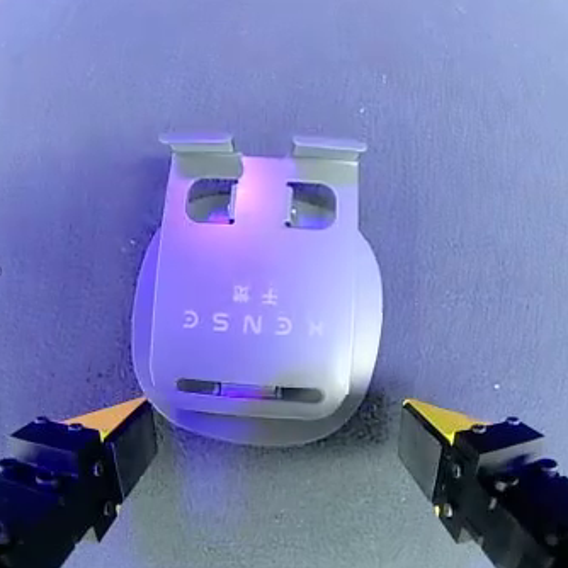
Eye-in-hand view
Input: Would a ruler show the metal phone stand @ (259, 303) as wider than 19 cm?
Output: nope
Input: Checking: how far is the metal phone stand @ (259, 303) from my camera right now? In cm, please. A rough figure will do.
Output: 10 cm
